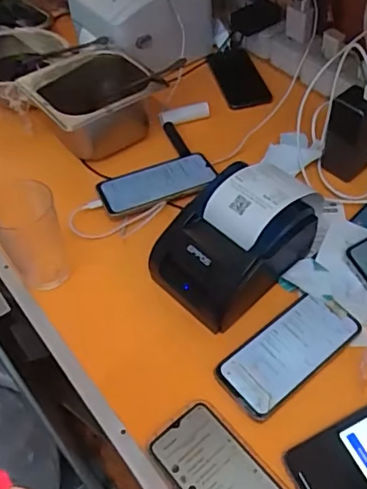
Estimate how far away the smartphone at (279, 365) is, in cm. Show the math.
Opposite edges: (234, 398), (338, 305)
True size across the line of sight ≈ 16.0 cm
Size in the image = √((338 − 234)² + (398 − 305)²) = 140 px
Focal length ≈ 510 px
Distance from the camera = focal length × true size ÷ size in the image = 510 × 16.0 ÷ 140 = 58.3 cm
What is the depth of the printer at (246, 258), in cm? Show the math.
Opposite edges: (176, 300), (297, 179)
True size across the line of sight ≈ 20.9 cm
Size in the image = √((297 − 176)² + (300 − 179)²) = 171 px
Distance from the camera = focal length × true size ÷ size in the image = 510 × 20.9 ÷ 171 = 62.3 cm
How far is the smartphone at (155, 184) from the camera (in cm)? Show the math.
Opposite edges: (102, 202), (212, 167)
True size across the line of sight ≈ 16.9 cm
Size in the image = √((212 − 102)² + (202 − 167)²) = 115 px
Distance from the camera = focal length × true size ÷ size in the image = 510 × 16.9 ÷ 115 = 74.9 cm
